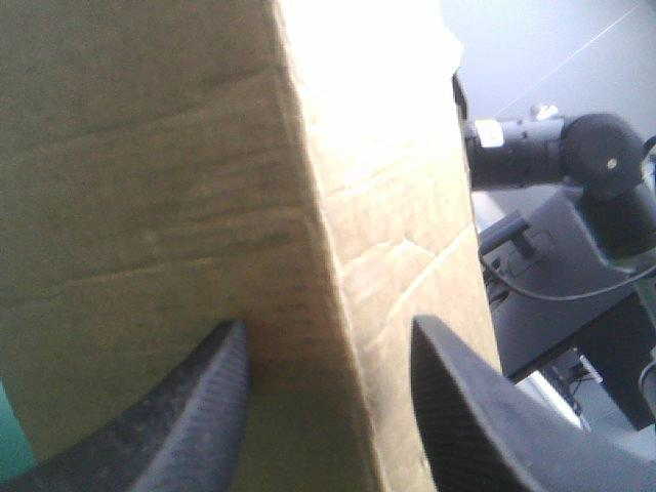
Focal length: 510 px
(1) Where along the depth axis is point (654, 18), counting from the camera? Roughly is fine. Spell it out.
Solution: one hundred fifty-two centimetres
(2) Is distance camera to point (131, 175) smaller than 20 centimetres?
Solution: yep
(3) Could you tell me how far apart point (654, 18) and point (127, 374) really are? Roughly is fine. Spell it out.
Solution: one hundred eighty-four centimetres
